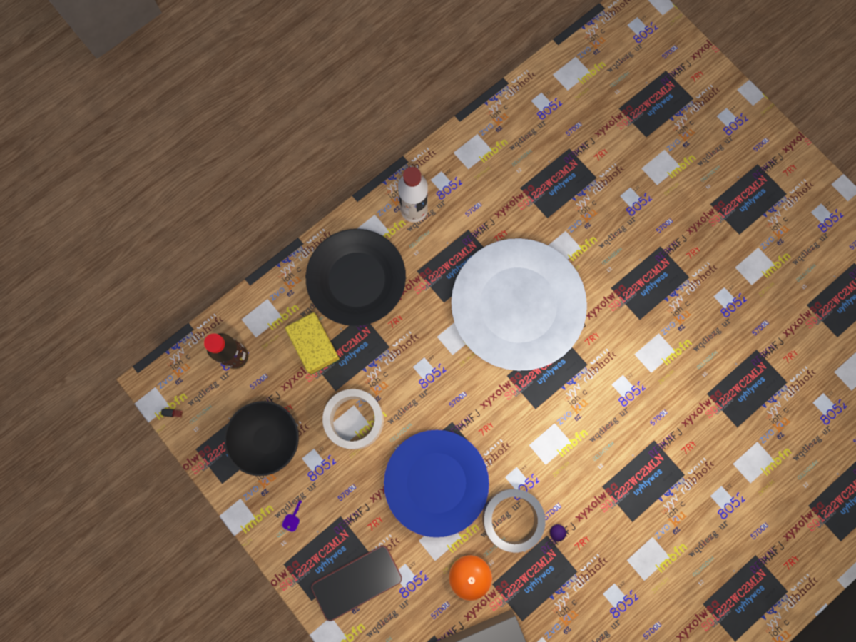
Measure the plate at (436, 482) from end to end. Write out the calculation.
Real size ≈ 17.8 cm
Opposite edges: (436, 430), (436, 537)
Size in pixels = 537 − 430 = 107 px
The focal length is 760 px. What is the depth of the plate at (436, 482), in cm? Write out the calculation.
Depth = focal length × real size ÷ size in pixels = 760 × 17.8 ÷ 107 = 126.4 cm
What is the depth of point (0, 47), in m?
2.25
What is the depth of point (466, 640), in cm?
119.7
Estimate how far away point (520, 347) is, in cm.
134.5
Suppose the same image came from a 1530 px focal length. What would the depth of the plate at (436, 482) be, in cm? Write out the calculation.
Depth = focal length × real size ÷ size in pixels = 1530 × 17.8 ÷ 107 = 254.5 cm
